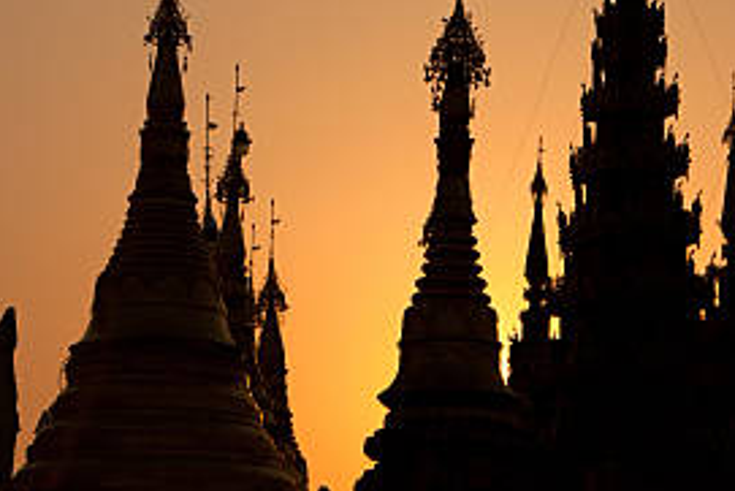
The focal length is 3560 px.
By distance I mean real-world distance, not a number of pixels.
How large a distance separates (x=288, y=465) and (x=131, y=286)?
4906mm

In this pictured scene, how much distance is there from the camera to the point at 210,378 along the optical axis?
64630 millimetres

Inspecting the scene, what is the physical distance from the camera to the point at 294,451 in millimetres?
75583

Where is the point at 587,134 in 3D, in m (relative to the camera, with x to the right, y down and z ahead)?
(4.27, -2.16, 69.22)

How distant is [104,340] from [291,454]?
10.6 m

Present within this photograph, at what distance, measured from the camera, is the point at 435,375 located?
2100 inches

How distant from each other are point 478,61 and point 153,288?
11.4 m

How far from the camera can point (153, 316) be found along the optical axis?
64644mm

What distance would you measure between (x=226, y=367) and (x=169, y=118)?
5.10 meters

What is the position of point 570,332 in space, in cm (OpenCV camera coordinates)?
(374, 160, 6554)

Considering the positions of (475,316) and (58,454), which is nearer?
(475,316)

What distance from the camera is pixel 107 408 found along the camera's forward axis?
63.8 metres

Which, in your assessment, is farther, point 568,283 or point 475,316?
point 568,283

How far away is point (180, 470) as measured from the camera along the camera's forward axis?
62757 millimetres

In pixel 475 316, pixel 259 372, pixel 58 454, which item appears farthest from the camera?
pixel 259 372

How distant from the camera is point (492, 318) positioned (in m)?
54.4

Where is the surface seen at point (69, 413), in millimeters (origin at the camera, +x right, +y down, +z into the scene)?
(-5347, 3013, 64363)

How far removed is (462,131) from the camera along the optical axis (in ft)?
182

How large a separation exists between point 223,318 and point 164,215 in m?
2.21

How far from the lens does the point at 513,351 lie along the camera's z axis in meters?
73.9

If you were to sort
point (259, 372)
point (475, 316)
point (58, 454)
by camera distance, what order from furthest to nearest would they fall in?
point (259, 372) > point (58, 454) > point (475, 316)

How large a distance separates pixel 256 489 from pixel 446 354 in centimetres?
1047
